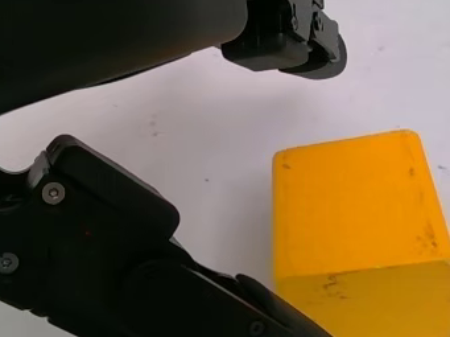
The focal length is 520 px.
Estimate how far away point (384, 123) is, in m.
0.23
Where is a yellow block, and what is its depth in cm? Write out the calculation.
Pixel: (362, 247)
Endpoints: (273, 250), (448, 236)
Apparent span = √((448 - 273)² + (250 - 236)²) = 176 px
True span ≈ 4.5 cm
Depth = focal length · true span / apparent span = 520 · 4.5 / 176 = 13.3 cm
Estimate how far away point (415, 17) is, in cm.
26.6
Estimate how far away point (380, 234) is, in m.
0.14
